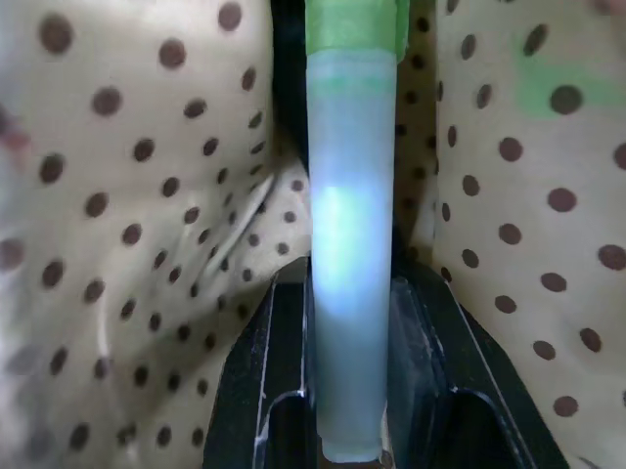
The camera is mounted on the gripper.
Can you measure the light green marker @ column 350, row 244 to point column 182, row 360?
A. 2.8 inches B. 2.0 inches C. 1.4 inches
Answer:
B. 2.0 inches
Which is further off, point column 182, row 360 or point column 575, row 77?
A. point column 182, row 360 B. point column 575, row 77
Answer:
A. point column 182, row 360
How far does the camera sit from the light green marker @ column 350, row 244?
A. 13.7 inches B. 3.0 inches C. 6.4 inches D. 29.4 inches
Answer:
B. 3.0 inches
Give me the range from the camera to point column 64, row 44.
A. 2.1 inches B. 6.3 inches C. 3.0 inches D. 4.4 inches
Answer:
A. 2.1 inches
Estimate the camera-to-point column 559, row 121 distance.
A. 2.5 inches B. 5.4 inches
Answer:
A. 2.5 inches
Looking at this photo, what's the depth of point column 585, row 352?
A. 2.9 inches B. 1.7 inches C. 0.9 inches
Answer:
A. 2.9 inches
